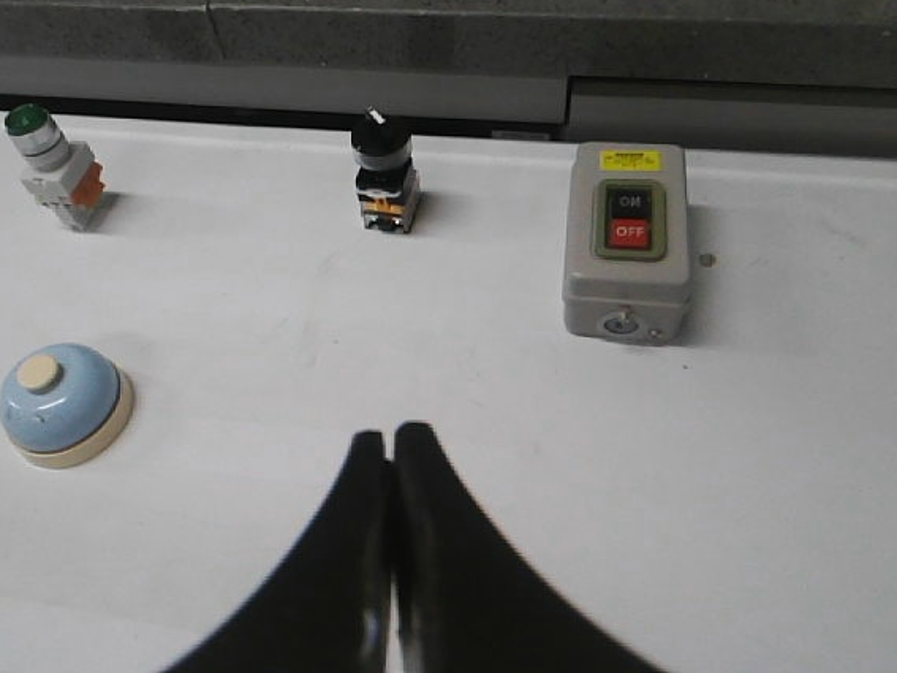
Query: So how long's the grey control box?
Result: 10.8cm
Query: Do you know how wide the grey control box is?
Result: 5.7cm
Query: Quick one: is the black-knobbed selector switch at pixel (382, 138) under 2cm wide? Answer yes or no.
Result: No
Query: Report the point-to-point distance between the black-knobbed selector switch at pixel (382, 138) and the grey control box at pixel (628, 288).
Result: 15.5cm
